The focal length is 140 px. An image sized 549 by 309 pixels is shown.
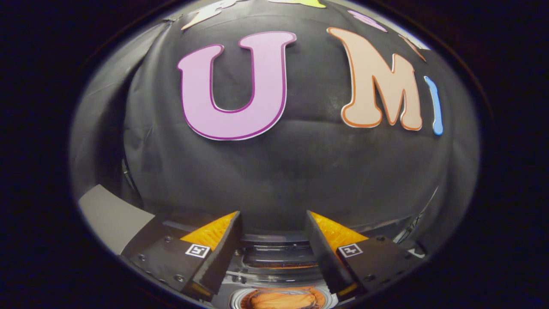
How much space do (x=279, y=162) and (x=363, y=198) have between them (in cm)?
26.6

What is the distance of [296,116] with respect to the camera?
10.36 inches

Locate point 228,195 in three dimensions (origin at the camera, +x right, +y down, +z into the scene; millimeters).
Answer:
(-142, 115, 370)

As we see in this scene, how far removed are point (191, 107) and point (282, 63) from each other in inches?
9.73

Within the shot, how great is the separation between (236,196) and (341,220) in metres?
0.33

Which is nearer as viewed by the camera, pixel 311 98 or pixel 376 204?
pixel 311 98

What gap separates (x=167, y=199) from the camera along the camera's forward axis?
0.40m

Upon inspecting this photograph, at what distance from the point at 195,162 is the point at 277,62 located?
34.6 centimetres

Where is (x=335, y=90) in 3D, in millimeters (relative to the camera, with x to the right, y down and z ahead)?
(110, -154, 226)

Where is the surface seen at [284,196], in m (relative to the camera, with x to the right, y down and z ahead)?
(0.016, 0.106, 0.349)

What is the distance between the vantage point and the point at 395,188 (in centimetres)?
31.4

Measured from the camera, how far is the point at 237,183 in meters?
0.35

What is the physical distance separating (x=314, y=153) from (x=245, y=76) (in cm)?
24.0

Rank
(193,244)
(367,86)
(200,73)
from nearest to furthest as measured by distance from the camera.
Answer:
1. (193,244)
2. (367,86)
3. (200,73)

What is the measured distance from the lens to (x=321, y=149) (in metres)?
0.29

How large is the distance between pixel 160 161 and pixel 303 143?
456mm

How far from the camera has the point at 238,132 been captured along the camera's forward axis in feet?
0.97

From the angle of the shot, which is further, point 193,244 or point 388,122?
point 388,122

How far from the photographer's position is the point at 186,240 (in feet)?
0.23

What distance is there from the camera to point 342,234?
90 mm

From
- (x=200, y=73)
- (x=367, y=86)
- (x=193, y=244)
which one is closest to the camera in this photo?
(x=193, y=244)

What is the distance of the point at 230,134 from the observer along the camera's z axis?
0.30 m

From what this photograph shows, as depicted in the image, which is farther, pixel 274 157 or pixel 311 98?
pixel 274 157
